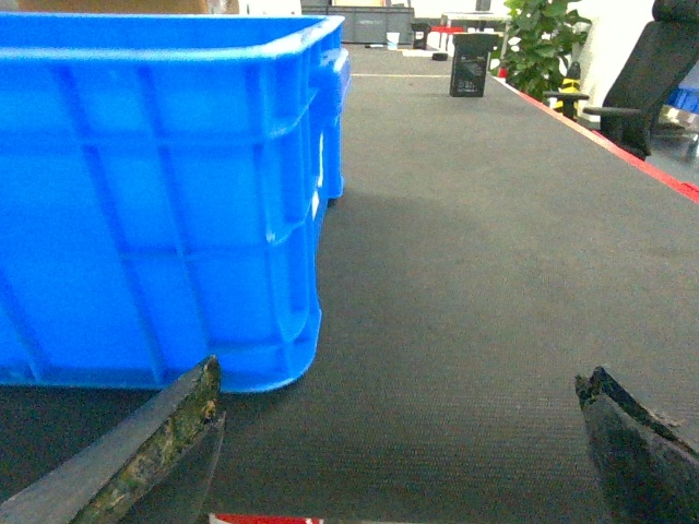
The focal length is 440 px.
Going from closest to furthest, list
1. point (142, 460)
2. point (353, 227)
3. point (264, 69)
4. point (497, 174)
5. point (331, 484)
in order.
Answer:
point (142, 460) → point (264, 69) → point (331, 484) → point (353, 227) → point (497, 174)

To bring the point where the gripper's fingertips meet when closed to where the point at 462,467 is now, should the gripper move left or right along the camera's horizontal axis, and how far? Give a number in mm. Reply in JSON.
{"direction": "right", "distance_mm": 42}

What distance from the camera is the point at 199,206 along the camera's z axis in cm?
17.6

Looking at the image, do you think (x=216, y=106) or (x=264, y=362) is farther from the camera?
(x=264, y=362)

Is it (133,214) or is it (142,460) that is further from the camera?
(133,214)

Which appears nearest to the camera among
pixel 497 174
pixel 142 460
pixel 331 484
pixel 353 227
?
pixel 142 460

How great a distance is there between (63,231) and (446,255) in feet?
0.90

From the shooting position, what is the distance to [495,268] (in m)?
0.36

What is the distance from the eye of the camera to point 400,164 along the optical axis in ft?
1.99

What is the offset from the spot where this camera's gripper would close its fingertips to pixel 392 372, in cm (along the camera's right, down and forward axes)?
(1.1, 3.6, 15.2)

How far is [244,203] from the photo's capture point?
17.6 centimetres

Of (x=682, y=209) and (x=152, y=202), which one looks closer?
(x=152, y=202)

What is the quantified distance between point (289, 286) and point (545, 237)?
0.28m

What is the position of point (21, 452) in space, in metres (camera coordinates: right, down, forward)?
(-0.158, 0.086, 0.207)

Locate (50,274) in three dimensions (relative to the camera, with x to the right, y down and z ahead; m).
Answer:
(-0.134, 0.002, 0.191)

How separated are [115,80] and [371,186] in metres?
0.39

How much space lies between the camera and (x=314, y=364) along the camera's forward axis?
0.26 m

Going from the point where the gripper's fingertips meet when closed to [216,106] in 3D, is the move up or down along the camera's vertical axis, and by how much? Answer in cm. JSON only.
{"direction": "up", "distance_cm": 8.1}

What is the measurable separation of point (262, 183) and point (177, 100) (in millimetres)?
41

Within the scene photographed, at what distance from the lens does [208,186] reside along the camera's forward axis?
0.562 ft

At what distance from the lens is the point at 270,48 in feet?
0.50

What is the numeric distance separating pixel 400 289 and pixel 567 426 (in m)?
0.14

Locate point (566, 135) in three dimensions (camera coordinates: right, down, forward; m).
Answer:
(0.367, -0.238, 0.768)

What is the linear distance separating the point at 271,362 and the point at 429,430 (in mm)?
89

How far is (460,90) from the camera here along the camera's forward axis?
1039mm

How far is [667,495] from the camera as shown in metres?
0.07

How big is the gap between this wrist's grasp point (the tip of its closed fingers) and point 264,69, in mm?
112
